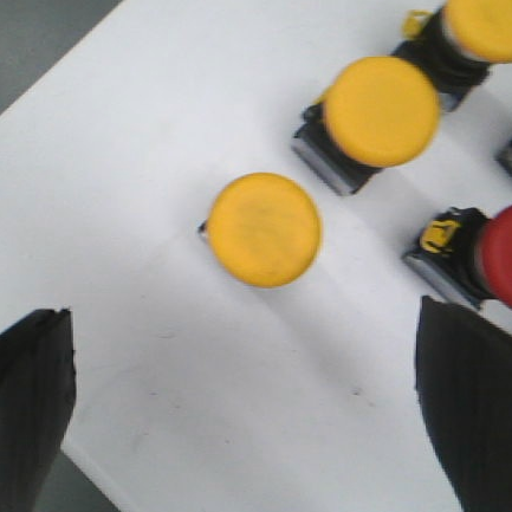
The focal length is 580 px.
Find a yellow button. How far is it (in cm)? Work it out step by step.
Pixel: (263, 224)
Edges: (224, 189), (305, 270)
Size in pixels = sqrt((305 - 224)**2 + (270 - 189)**2) = 115 px
Physical size ~ 3.7 cm
Depth = focal length * physical size / size in pixels = 580 * 3.7 / 115 = 18.7 cm
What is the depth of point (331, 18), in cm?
27.6
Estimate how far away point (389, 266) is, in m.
0.265
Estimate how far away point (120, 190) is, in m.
0.261
